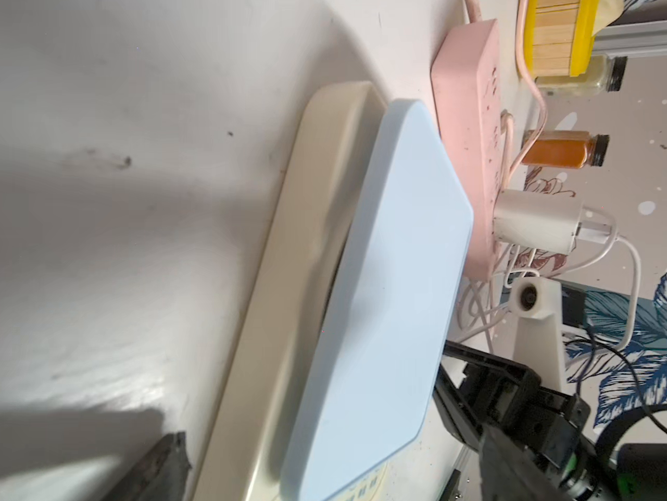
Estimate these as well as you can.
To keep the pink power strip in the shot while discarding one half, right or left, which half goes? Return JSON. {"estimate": "left"}
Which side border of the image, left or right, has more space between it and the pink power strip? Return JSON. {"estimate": "left"}
